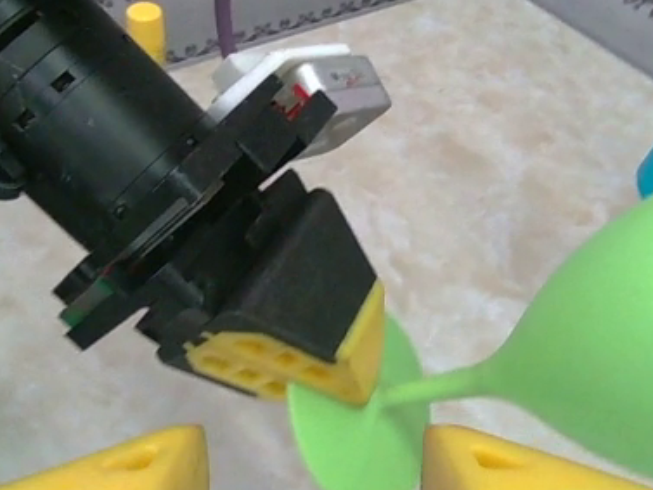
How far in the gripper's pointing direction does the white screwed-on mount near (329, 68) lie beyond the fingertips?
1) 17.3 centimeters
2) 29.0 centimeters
1
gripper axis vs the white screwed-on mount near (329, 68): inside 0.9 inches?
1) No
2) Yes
2
